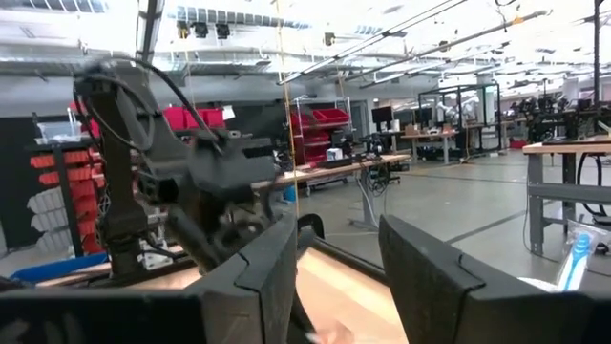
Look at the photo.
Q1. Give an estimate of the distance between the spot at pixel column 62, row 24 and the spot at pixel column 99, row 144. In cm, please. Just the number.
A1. 421.3

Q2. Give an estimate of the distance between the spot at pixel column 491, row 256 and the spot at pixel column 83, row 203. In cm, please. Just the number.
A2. 303.7

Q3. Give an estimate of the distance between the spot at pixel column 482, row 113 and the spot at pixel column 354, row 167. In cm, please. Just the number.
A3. 411.1

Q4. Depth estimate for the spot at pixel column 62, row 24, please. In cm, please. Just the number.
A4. 350.5

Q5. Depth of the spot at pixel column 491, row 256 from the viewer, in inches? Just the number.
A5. 93.1

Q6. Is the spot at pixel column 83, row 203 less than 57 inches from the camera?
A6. no

